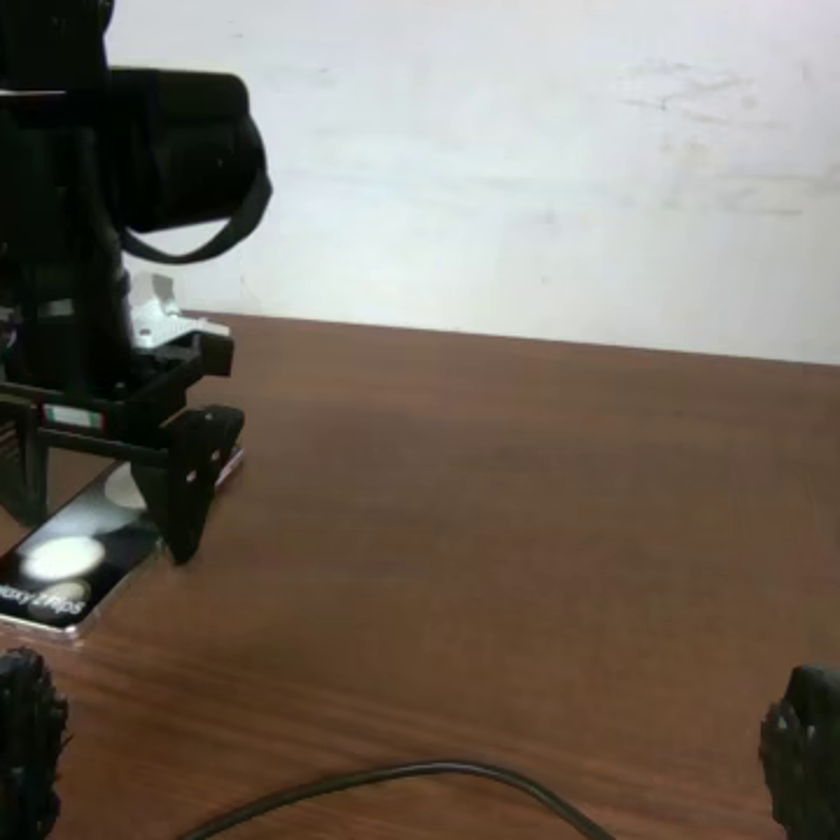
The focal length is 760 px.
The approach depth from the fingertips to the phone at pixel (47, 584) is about 22.7 cm.
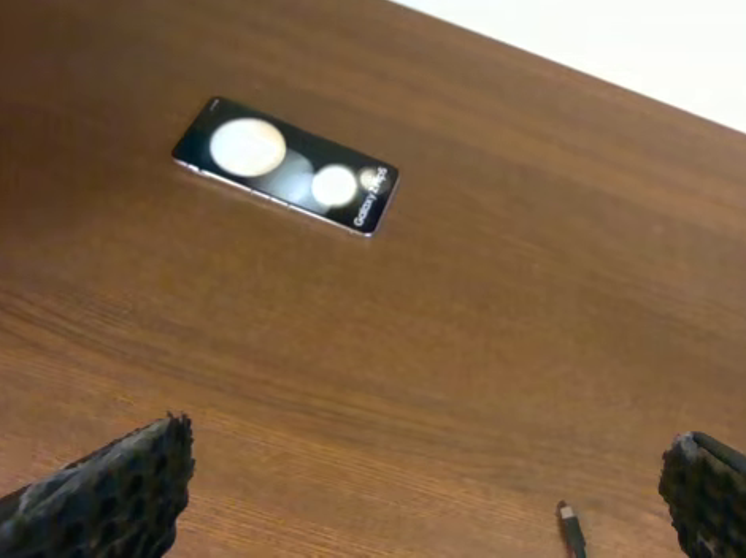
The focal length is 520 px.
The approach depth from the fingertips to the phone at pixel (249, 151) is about 33.4 cm.
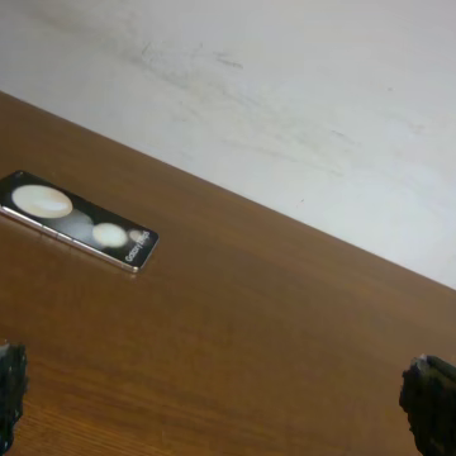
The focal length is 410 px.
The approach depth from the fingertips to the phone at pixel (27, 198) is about 30.2 cm.
